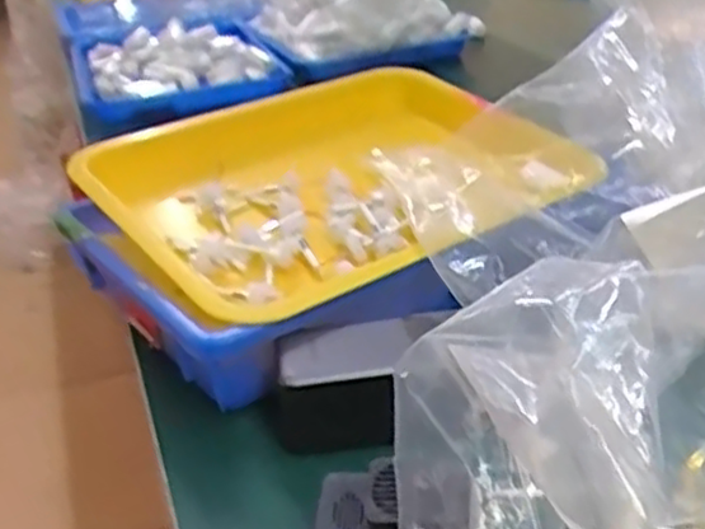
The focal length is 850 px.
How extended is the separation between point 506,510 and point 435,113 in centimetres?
45.4

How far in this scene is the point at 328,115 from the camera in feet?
2.36

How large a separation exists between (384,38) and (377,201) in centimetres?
51.9

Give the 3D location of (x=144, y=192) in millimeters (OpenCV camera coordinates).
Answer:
(-160, -55, 659)

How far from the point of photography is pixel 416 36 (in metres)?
1.06

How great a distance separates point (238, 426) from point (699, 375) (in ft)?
0.85

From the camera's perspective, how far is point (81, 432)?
63.66 inches

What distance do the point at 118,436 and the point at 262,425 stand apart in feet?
3.86

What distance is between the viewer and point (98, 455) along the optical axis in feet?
5.14

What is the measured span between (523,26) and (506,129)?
42.47 inches

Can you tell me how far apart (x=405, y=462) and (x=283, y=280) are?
23.3 cm

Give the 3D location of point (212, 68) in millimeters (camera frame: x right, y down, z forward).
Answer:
(-177, -249, 1092)

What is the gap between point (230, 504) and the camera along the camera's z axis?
46.8 centimetres

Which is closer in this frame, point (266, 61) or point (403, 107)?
point (403, 107)

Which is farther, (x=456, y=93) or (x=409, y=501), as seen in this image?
(x=456, y=93)

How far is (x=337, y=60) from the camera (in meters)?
1.06

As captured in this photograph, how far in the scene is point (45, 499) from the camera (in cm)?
153.4

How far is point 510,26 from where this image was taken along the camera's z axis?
62.63 inches

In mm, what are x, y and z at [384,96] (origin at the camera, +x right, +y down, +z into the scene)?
(27, -144, 731)

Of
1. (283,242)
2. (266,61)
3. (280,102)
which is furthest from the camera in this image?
(266,61)

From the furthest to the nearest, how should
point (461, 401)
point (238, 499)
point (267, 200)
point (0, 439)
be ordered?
1. point (0, 439)
2. point (267, 200)
3. point (238, 499)
4. point (461, 401)

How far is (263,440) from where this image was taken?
0.48m

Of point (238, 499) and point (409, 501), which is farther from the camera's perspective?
point (238, 499)
